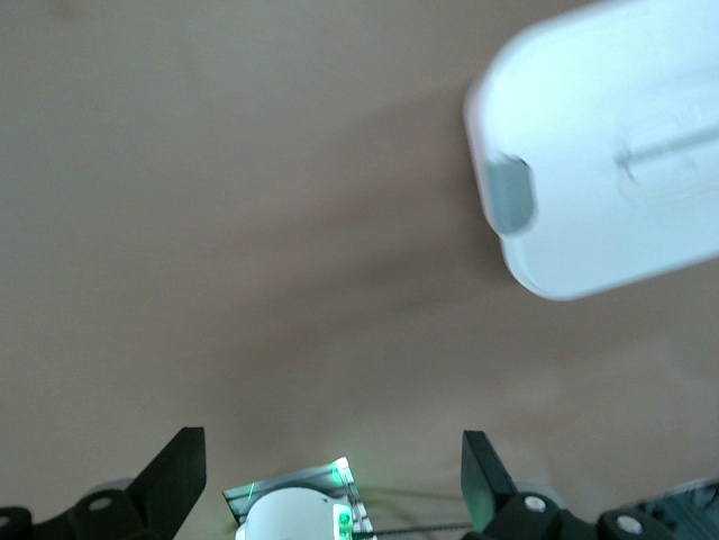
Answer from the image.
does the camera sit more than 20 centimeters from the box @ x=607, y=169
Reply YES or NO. YES
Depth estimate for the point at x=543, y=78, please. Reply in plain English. About 33.9 centimeters.
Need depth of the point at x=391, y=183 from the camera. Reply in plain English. Roughly 50.2 centimeters from the viewpoint.
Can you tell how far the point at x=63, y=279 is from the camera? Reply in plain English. Looks like 50.8 centimeters.
